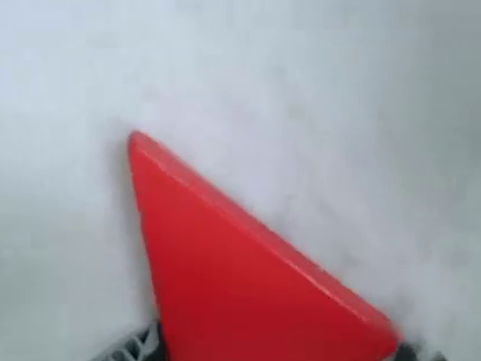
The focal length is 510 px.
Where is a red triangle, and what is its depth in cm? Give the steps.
Position in the image: (267, 337)
Opposite edges: (162, 319), (340, 283)
Span in pixels = √((340 - 162)² + (319 - 283)²) = 182 px
Real span ≈ 3.9 cm
Distance from the camera = focal length · real span / span in pixels = 510 · 3.9 / 182 = 10.9 cm
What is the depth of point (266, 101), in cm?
9.7
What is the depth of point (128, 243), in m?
0.110
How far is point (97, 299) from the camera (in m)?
0.116
